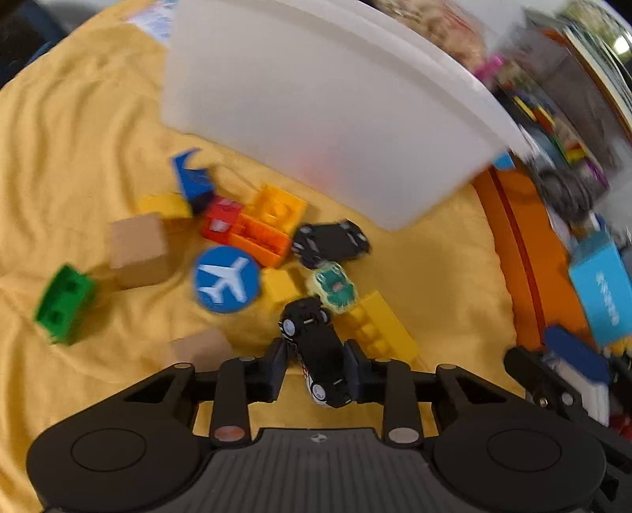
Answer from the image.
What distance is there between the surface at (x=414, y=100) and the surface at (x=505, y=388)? around 26.0cm
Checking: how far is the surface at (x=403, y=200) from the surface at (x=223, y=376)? around 19.4cm
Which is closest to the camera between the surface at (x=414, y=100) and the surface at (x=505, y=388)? the surface at (x=414, y=100)
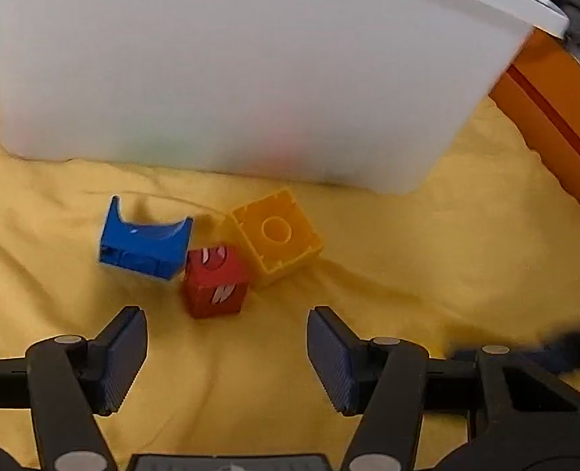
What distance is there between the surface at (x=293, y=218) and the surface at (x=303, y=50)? around 7.5cm
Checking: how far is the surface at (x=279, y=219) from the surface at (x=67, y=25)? around 12.2cm
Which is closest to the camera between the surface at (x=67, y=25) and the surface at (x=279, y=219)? the surface at (x=67, y=25)
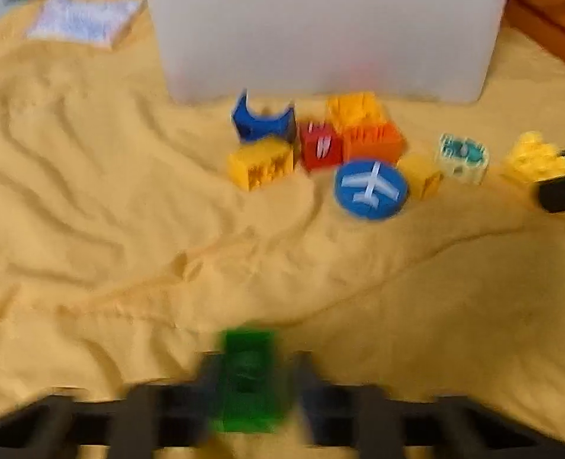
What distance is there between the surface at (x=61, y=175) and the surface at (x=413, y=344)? around 22.5cm
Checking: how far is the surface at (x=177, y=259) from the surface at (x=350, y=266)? around 8.3cm
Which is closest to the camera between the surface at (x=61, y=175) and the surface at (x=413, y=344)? the surface at (x=413, y=344)
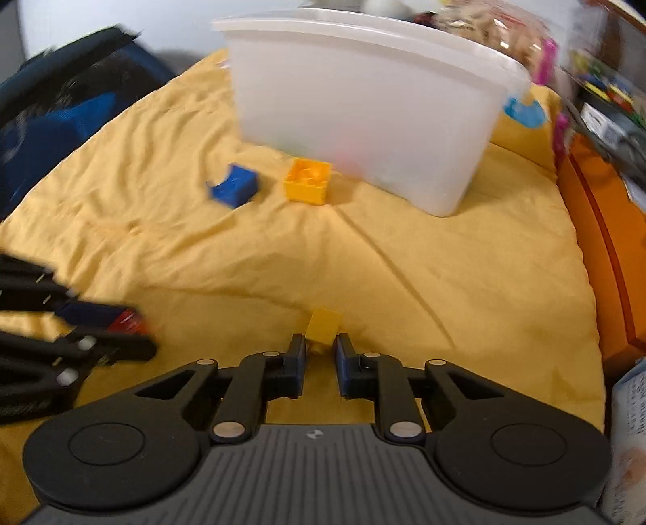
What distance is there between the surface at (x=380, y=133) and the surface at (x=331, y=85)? around 5.5cm
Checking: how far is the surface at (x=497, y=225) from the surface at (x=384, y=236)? around 11.8cm
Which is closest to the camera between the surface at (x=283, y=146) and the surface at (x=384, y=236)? the surface at (x=384, y=236)
